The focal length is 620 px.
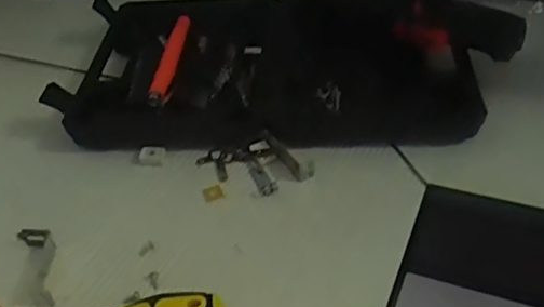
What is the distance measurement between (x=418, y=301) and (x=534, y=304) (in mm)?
98

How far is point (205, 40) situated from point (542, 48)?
0.338 metres

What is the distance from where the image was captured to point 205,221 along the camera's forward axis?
448 mm

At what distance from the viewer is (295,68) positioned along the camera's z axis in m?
0.567

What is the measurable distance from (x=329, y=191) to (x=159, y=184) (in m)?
0.134

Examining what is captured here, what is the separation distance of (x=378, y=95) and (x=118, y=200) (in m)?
0.239

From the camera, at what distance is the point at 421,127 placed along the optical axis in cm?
50.7

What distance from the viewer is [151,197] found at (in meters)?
0.470

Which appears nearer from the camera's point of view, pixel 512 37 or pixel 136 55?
pixel 512 37

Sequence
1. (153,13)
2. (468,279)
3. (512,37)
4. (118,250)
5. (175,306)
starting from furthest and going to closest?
(153,13), (468,279), (512,37), (118,250), (175,306)

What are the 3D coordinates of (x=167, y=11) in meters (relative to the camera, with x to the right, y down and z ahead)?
(-0.110, -0.150, 0.644)

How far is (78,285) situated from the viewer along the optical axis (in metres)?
0.414

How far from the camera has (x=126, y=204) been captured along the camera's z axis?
0.465m

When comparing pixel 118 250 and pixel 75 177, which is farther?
pixel 75 177

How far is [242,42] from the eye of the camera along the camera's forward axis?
59.3 cm

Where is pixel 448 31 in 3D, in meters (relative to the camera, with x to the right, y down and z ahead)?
(0.144, -0.100, 0.509)

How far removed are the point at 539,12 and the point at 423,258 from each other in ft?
0.879

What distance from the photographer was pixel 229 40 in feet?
1.968

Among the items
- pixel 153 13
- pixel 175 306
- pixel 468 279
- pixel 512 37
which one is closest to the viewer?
pixel 175 306

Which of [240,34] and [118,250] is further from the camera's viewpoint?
[240,34]

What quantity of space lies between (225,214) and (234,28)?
0.234 meters

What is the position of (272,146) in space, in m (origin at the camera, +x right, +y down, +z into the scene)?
(0.000, -0.006, 0.488)

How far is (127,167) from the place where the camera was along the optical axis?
1.629 feet
